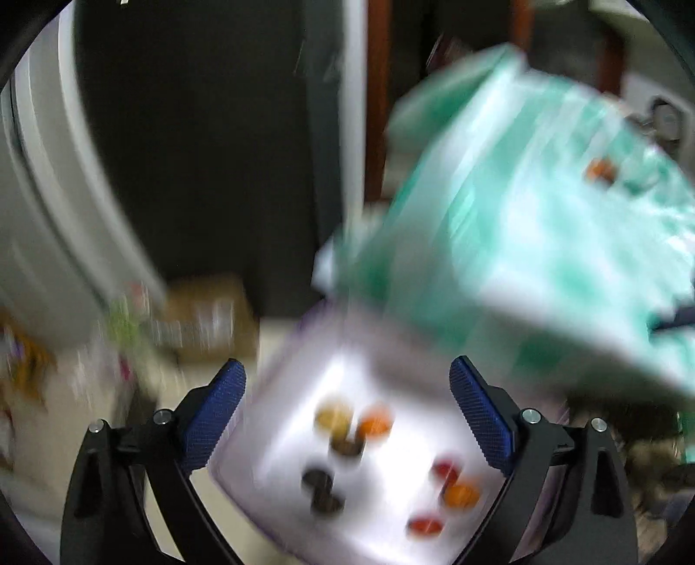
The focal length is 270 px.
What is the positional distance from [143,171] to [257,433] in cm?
66.7

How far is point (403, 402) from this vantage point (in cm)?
33.9

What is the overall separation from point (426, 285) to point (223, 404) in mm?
195

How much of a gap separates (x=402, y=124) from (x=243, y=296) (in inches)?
27.57

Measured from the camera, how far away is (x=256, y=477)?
25.6 cm

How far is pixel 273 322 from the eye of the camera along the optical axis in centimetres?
95.2

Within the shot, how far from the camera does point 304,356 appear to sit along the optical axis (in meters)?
0.314

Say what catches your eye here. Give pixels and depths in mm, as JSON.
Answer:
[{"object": "orange", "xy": [376, 426], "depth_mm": 306}, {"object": "green-and-white cloth", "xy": [543, 261], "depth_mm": 201}]

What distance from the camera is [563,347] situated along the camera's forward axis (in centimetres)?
17.8

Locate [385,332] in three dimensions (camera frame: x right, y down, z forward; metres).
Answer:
(0.045, 0.054, 0.329)

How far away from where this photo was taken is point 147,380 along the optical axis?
0.773 meters

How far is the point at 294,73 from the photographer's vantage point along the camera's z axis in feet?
1.203

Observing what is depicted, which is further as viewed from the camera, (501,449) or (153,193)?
(153,193)

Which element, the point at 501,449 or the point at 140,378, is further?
the point at 140,378

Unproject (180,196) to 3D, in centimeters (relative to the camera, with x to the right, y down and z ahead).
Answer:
(-42.7, -23.4, 55.6)

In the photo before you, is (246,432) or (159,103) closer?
(246,432)

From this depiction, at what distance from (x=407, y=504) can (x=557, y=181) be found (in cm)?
53.5

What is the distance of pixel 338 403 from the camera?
33.8 centimetres
